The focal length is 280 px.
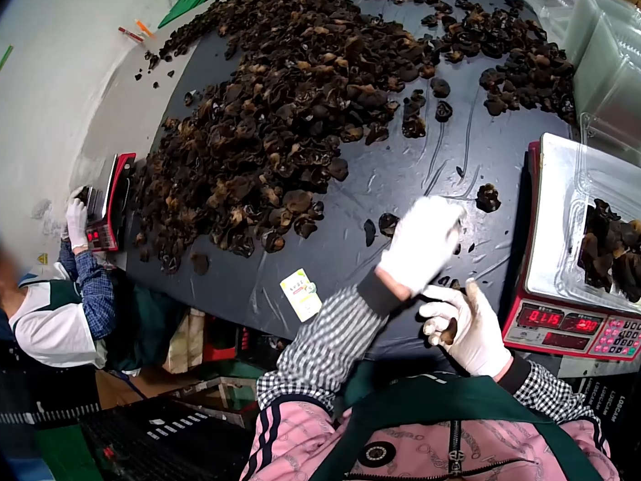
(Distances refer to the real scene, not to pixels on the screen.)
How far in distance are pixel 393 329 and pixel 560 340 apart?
0.270m

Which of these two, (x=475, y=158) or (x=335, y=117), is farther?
(x=335, y=117)

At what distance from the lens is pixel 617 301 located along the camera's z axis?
19.9 centimetres

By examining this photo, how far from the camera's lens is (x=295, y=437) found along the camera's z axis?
0.241 m

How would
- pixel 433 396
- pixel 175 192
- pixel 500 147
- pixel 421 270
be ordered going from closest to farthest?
pixel 433 396, pixel 421 270, pixel 500 147, pixel 175 192

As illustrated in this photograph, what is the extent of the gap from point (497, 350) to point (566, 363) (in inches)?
7.60

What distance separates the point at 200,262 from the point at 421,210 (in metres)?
0.470

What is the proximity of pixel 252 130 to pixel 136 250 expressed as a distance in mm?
547

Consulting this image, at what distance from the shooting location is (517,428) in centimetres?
17.1

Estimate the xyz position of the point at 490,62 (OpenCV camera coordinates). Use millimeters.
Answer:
(332, -370, 406)

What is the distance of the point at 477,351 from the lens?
294 mm

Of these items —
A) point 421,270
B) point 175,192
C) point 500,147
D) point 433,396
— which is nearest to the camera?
point 433,396

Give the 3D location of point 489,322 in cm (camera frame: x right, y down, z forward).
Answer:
(20.9, 10.7, 29.5)

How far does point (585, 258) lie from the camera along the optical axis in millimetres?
222

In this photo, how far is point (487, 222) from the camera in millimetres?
384

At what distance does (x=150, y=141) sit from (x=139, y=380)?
1.225m

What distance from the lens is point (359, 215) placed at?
18.43 inches

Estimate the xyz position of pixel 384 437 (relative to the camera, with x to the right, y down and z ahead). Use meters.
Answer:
(0.051, 0.184, 0.208)

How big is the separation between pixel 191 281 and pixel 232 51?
2.176ft

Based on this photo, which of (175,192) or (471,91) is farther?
(175,192)

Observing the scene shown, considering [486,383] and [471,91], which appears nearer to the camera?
[486,383]

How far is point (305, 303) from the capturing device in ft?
1.580

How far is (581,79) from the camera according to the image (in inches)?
10.04
